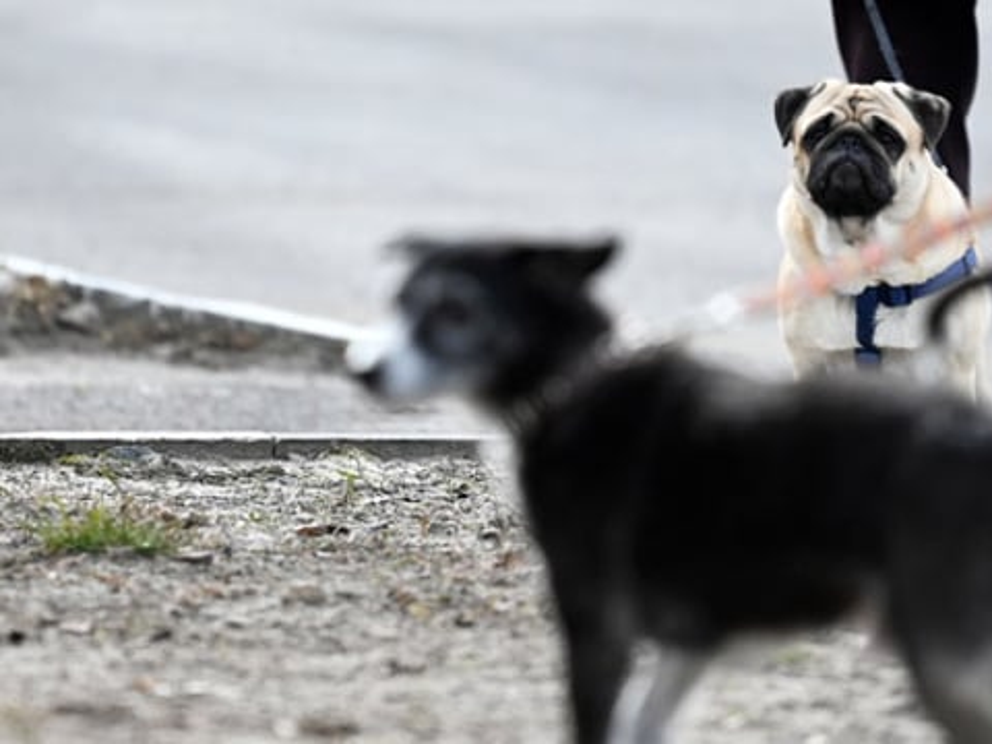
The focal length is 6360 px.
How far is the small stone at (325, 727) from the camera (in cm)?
992.2
